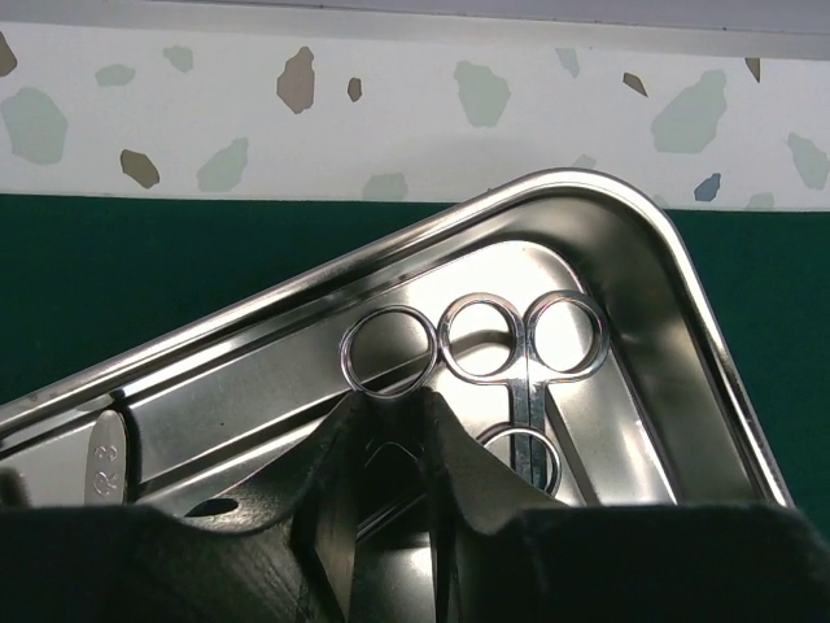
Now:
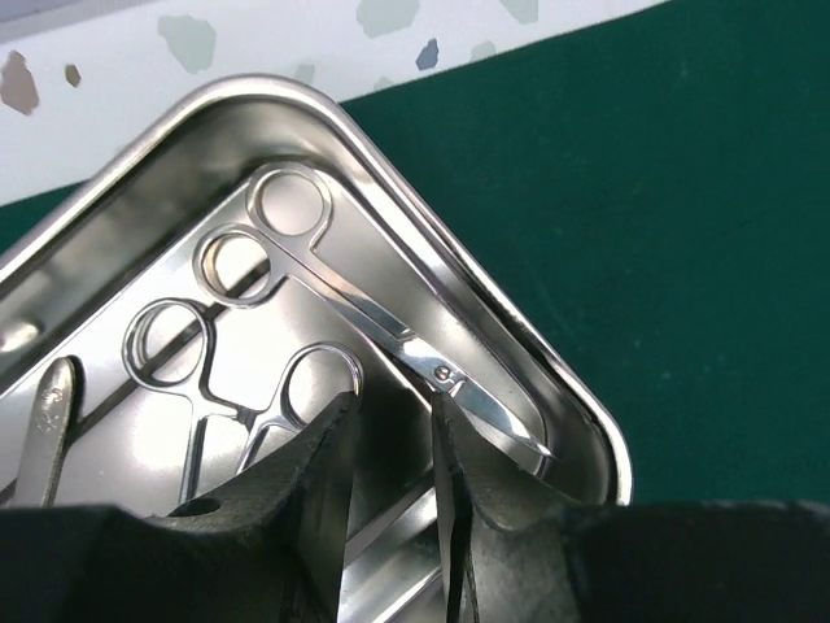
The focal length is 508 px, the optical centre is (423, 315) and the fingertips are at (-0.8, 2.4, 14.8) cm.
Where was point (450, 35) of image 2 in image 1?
[735, 176]
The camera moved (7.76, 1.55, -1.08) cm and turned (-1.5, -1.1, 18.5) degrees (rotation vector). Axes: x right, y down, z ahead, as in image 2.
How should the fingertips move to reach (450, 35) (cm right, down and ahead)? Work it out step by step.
Same point in image 1: (735, 176)
Lens distortion: small
Without the rotation = (735, 176) rotated by (1.5, 1.1, -18.5) degrees = (688, 64)
Shift in x = 688 − 450 = 238 px
Pixels from centre = 688 − 423 = 265 px
Depth = (focal length × move right − pixels from centre × move ahead) ÷ shift = (508 × 7.76 − 265 × (-1.08)) ÷ 238 = (3942.08 − (-286.2)) ÷ 238 = 4228.28 ÷ 238 = 17.8 cm
Right of the camera = (x − centre x) × depth ÷ focal length = (450 − 423) × 17.8 ÷ 508 = 0.9 cm
Down from the camera = (y − centre y) × depth ÷ focal length = (35 − 315) × 17.8 ÷ 508 = -9.8 cm
Offset = (right, down, depth) − fingertips = (0.9, -9.8, 17.8) − (-0.8, 2.4, 14.8) = (1.7, -12.2, 3.0) cm
Between the fingers? no
